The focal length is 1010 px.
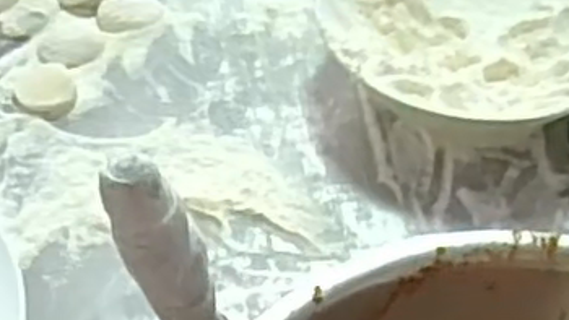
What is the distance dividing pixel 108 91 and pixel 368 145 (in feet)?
0.527

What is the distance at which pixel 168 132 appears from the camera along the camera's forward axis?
1.917ft

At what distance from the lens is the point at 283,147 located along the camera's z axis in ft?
1.902

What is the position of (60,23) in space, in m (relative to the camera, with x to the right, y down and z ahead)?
(-0.145, -0.089, 0.648)

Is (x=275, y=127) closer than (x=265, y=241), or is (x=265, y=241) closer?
(x=265, y=241)

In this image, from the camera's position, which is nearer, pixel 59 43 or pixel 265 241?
pixel 265 241

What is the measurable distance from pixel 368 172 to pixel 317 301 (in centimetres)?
17.2

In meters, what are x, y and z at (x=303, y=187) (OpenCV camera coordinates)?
(0.010, 0.015, 0.558)

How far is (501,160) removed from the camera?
0.574 m

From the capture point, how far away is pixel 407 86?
0.551 m

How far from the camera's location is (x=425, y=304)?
0.433m

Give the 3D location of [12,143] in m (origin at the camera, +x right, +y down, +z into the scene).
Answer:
(-0.159, -0.010, 0.577)

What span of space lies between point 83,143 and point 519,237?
26.5 cm

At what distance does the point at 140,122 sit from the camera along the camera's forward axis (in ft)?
1.939

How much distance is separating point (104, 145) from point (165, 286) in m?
0.171

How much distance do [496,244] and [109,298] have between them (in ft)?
0.638

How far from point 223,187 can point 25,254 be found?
113 mm

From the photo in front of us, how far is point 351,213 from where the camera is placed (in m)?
0.544

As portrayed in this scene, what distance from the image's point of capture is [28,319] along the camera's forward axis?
1.600 feet

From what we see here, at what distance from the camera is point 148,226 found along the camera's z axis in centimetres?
40.6
